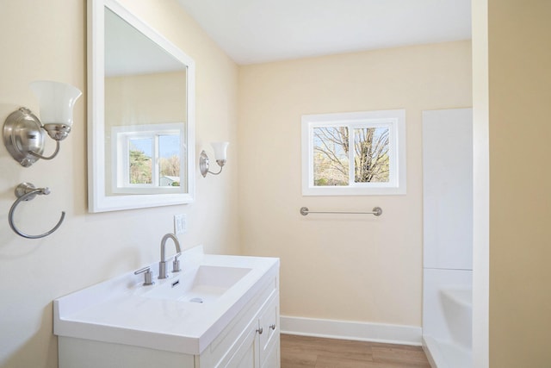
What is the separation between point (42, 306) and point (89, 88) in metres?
0.82

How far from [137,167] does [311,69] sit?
5.94 ft

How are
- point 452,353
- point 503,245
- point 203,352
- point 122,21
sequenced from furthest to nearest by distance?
point 452,353, point 122,21, point 503,245, point 203,352

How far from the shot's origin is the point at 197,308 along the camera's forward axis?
1.12 metres

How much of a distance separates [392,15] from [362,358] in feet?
8.15

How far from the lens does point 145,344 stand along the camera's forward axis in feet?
3.11

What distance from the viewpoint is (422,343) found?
93.7 inches

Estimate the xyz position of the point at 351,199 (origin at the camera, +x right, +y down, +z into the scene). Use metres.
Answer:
(0.66, 0.13, 2.55)

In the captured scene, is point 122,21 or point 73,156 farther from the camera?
point 122,21

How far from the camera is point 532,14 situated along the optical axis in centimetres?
109

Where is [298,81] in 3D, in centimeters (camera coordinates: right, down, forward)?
(21, -93, 265)

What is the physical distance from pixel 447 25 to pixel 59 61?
2.37 meters

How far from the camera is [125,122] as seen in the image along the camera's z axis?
1.38 m

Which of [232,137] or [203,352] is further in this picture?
[232,137]

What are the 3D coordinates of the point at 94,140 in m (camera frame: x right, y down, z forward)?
(-0.73, -0.18, 1.19)

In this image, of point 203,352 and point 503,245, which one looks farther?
point 503,245

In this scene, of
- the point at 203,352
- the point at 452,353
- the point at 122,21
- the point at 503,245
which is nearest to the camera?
the point at 203,352

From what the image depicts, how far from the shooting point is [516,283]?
1.11m

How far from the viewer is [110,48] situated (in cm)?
128

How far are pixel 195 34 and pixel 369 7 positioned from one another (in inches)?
45.9

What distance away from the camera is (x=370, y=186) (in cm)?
258

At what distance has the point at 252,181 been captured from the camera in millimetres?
2756

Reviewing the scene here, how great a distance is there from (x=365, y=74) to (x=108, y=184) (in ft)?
7.07
